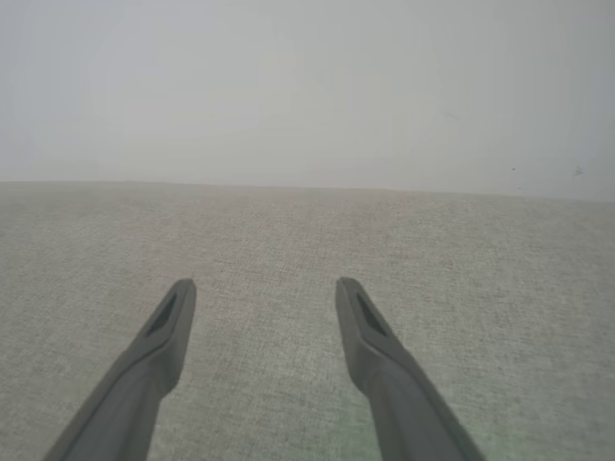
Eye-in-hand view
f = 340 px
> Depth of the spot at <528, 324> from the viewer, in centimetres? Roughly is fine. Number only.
16
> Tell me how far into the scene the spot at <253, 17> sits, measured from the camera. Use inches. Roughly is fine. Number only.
15
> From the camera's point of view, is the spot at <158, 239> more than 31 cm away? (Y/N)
N
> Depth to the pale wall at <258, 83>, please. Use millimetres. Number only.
418
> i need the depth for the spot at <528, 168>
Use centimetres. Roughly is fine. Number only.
44
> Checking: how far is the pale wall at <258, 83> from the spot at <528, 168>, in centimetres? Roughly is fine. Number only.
34
